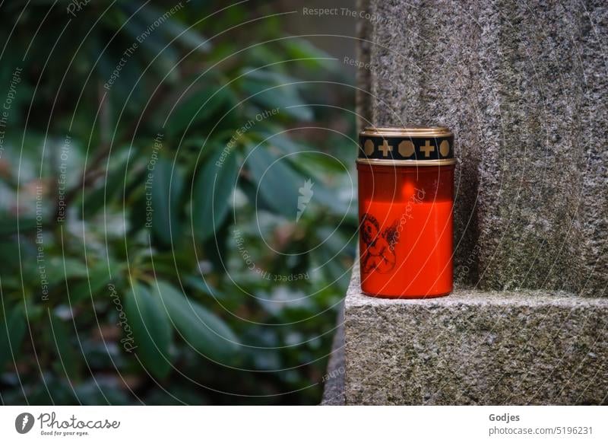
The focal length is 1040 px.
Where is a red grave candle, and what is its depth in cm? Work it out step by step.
Position in the image: (406, 212)
Opposite edges: (406, 129), (406, 297)
Size in pixels = 297 - 129 = 168 px
Physical size ~ 12.8 cm
Depth = focal length * physical size / size in pixels = 1040 * 12.8 / 168 = 79.2 cm
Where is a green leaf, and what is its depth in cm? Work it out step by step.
Position in the image: (149, 329)
Opposite edges: (136, 282), (163, 377)
Size in pixels = sqrt((163 - 136)**2 + (377 - 282)**2) = 99 px
Physical size ~ 9.6 cm
Depth = focal length * physical size / size in pixels = 1040 * 9.6 / 99 = 100.8 cm
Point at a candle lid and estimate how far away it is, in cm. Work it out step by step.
Position in the image: (406, 146)
Opposite edges: (359, 145), (453, 146)
Size in pixels = sqrt((453 - 359)**2 + (146 - 145)**2) = 94 px
Physical size ~ 7.1 cm
Depth = focal length * physical size / size in pixels = 1040 * 7.1 / 94 = 78.6 cm
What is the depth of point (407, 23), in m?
0.839
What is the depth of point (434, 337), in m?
0.787
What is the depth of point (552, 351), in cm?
78.9
